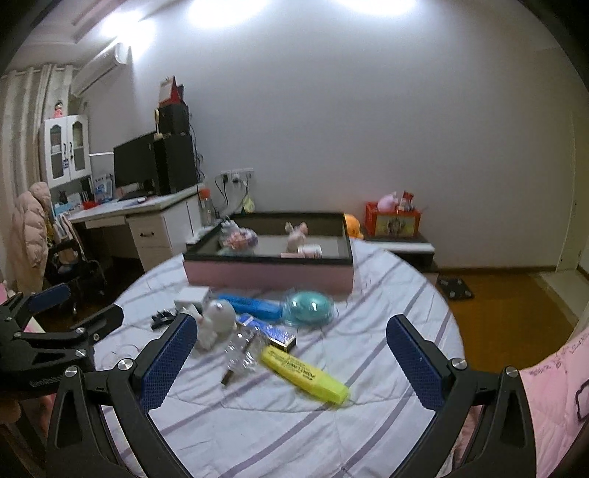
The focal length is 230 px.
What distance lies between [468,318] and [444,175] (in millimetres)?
951

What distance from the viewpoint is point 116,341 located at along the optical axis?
22.9 cm

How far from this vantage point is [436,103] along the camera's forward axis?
39.84 inches

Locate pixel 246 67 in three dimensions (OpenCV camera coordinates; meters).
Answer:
(-0.283, -1.203, 1.092)

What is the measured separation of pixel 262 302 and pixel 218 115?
1441 mm

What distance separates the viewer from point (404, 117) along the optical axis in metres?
1.11

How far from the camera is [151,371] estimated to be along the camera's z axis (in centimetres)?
6.1

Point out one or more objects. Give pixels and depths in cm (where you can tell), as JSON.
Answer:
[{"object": "coat", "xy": [33, 228]}, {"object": "yellow highlighter", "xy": [303, 371], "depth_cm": 19.7}, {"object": "clear bulb", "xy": [241, 353]}, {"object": "teal egg", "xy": [309, 306], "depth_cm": 27.1}, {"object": "small figurine", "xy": [296, 235], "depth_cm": 42.3}, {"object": "blue tube", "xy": [254, 305], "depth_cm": 29.4}]

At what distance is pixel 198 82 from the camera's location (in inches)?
45.49

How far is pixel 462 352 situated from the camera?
0.19m

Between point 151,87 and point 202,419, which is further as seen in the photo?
point 151,87

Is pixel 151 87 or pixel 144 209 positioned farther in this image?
pixel 151 87

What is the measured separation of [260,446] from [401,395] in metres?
0.13

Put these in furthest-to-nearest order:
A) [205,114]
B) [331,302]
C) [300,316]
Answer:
[205,114]
[331,302]
[300,316]

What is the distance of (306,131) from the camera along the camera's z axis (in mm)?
1252

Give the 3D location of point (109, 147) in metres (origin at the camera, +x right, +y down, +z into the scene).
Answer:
(-1.670, -0.970, 1.433)

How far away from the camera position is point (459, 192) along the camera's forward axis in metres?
1.24

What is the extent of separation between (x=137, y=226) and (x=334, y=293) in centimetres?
121.7
